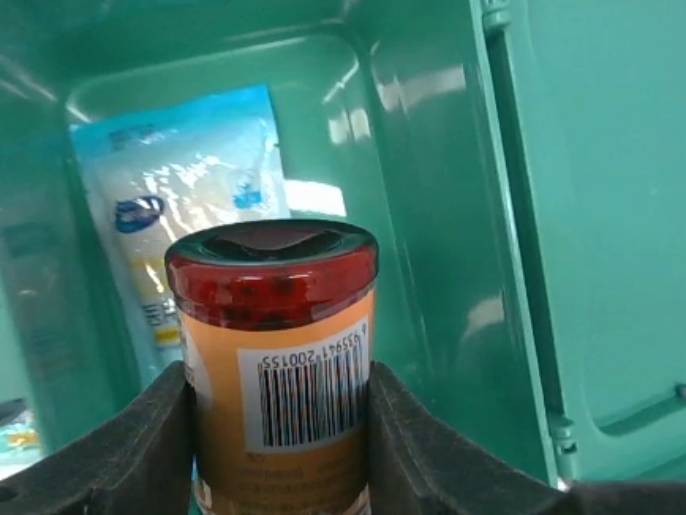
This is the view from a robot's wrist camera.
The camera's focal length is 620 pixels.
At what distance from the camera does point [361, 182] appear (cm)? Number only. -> 31.5
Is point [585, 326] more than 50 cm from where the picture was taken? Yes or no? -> No
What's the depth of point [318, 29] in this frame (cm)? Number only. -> 29.9
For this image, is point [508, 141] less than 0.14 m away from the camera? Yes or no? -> No
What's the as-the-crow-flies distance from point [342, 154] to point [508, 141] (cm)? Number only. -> 12.0
